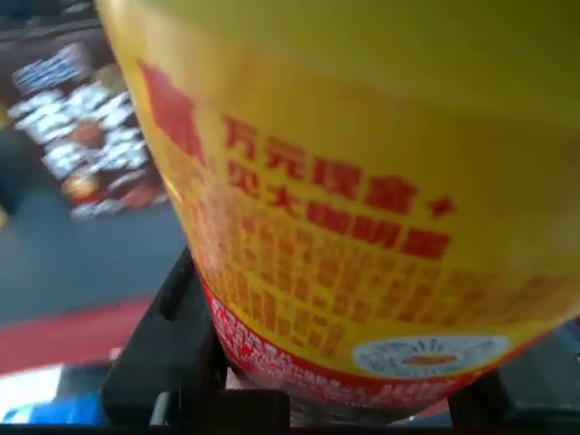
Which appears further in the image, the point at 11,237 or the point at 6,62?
the point at 11,237

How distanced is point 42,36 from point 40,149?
0.270 ft

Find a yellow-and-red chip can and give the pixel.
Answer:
(367,181)

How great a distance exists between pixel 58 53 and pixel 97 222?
0.144 metres

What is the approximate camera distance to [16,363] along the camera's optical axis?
289 millimetres

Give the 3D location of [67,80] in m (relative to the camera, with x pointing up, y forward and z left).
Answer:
(0.085, 0.250, 0.138)

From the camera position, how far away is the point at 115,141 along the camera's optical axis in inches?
11.34

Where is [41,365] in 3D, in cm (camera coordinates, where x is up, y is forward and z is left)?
(-10.9, 29.2, 18.2)

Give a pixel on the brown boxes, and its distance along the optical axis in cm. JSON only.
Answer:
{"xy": [77, 133], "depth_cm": 27.7}

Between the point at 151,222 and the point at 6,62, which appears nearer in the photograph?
the point at 6,62

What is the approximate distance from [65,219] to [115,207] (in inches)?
1.89

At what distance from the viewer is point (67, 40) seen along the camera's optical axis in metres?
0.234

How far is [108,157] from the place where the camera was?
0.297 meters

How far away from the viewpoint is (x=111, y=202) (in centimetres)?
33.0

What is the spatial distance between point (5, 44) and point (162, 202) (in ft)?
0.499

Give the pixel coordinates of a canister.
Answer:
(330, 157)

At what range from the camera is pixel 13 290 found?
300 mm

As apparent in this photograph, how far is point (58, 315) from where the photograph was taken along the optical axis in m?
0.283

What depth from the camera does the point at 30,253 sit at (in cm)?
32.2
